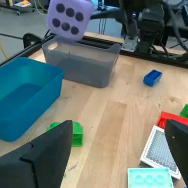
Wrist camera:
**After a 70 centimeters push forward along its pointing axis, is the end effector still shy of the grey bin near (x=82, y=62)?
(a) Yes (b) No**
(b)

**Sideways move to line up with the grey bin near (x=82, y=62), please.
(a) right: 5.9 centimeters (b) left: 5.9 centimeters**
(b)

